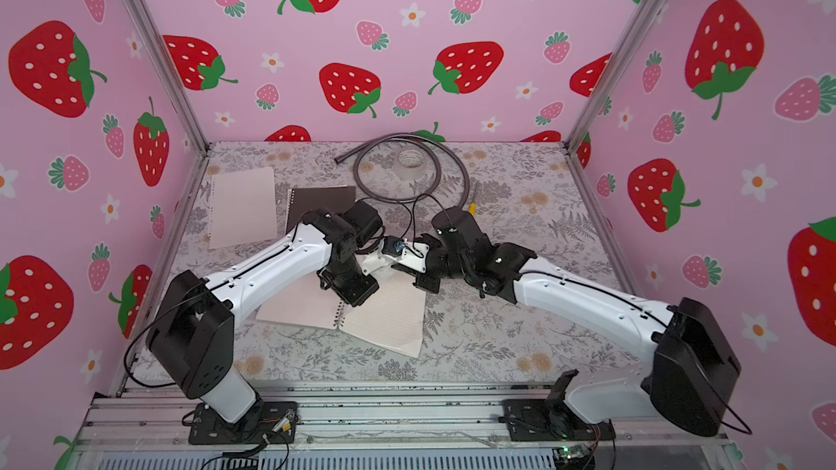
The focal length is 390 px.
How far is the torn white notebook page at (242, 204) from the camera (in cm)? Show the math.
True size ≈ 18.0 cm
Opposite edges: (210, 205), (274, 203)
Apparent size = sqrt((274 - 210)^2 + (205 - 203)^2) = 64 px
Depth = focal length * true size / apparent size = 390 * 18.0 / 64 = 109.7 cm
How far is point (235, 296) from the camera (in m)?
0.462
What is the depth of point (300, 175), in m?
1.165
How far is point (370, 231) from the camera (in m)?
0.698
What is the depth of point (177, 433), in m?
0.742
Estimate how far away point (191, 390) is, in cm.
43.8
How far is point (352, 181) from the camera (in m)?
1.149
